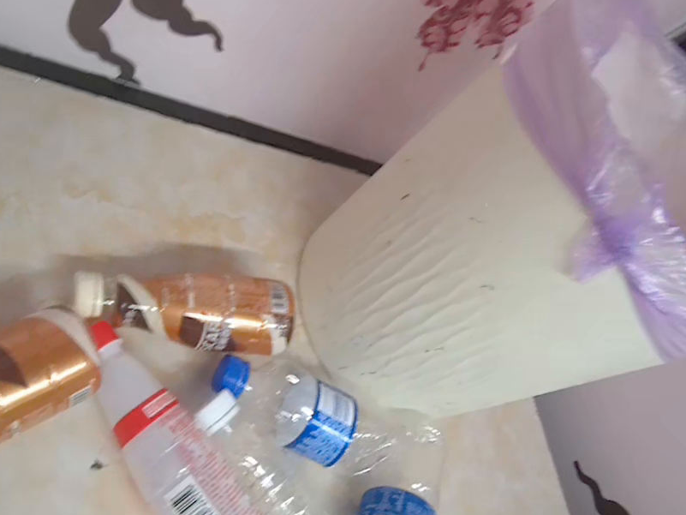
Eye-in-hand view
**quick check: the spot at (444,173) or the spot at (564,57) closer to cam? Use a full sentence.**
Of the spot at (444,173) and the spot at (564,57), the lower depth value goes to the spot at (564,57).

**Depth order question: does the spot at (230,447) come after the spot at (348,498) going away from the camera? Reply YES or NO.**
NO

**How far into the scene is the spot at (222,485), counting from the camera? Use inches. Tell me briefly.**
Measured from the camera, the spot at (222,485) is 13.8in away.

